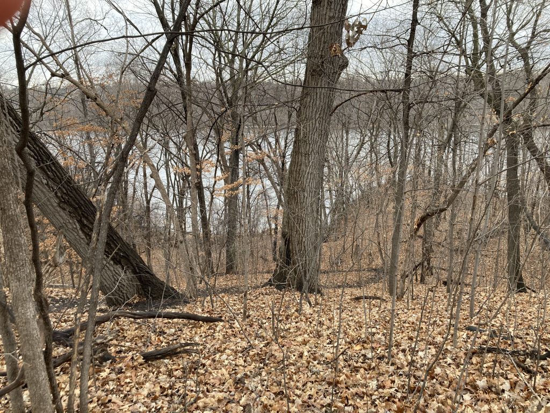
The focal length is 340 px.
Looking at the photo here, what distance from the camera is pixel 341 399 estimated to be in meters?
2.94

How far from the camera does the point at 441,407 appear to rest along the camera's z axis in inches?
106

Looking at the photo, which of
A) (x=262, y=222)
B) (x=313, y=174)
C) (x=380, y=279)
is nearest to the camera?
(x=313, y=174)

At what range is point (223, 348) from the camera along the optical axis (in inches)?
153

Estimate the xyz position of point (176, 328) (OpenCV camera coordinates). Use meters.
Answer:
(-1.29, 1.60, 4.52)

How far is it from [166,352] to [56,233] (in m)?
5.84

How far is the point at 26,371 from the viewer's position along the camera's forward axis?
1.69 meters

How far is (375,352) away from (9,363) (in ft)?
10.5

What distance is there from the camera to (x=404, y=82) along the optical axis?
5602 mm

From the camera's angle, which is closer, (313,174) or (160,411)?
(160,411)

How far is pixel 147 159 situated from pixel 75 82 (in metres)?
1.44

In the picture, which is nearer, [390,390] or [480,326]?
[390,390]

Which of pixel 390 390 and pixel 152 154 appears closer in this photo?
pixel 390 390

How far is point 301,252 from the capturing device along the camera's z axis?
5.78 m

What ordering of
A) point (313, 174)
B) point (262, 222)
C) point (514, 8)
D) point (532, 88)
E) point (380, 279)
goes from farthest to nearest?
point (262, 222), point (380, 279), point (313, 174), point (532, 88), point (514, 8)

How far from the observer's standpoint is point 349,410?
9.13 ft

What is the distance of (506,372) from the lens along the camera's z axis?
319cm

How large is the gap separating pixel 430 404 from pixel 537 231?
1.73 meters

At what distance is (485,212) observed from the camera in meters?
2.93

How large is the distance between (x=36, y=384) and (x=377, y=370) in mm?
2848

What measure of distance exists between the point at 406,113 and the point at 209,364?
5057 mm

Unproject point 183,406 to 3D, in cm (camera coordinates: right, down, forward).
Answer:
(-73, 159, 275)

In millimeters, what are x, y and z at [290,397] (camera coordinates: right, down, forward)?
(133, 1661, 2990)
